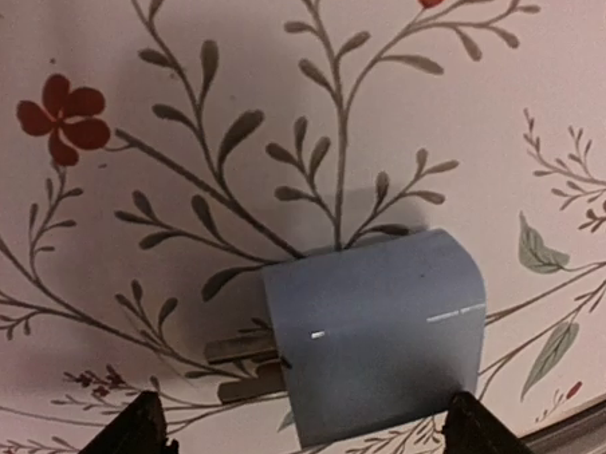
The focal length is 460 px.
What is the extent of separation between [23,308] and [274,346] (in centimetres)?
6.4

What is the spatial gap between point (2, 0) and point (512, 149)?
0.120 metres

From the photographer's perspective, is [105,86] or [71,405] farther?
[71,405]

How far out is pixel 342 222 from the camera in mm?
102

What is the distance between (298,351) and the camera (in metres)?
0.084

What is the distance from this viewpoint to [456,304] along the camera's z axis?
86mm

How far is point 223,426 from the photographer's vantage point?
4.81 inches

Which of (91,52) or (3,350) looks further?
(3,350)

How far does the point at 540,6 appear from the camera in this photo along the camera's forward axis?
89mm

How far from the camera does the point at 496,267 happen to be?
116 millimetres

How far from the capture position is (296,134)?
0.092m

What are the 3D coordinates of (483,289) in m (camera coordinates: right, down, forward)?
(0.036, 0.013, 0.087)

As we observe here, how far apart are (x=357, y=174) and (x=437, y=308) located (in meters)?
0.034

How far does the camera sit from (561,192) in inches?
4.37

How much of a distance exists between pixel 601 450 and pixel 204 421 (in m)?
0.201

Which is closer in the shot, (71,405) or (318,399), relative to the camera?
(318,399)

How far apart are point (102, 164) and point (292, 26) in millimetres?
48

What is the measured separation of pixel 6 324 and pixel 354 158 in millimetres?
95

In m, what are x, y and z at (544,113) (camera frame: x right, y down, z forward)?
(0.061, -0.027, 0.101)

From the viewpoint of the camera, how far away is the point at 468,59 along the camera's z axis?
9.2 centimetres

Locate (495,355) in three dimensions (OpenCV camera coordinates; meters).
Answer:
(0.060, 0.041, 0.131)
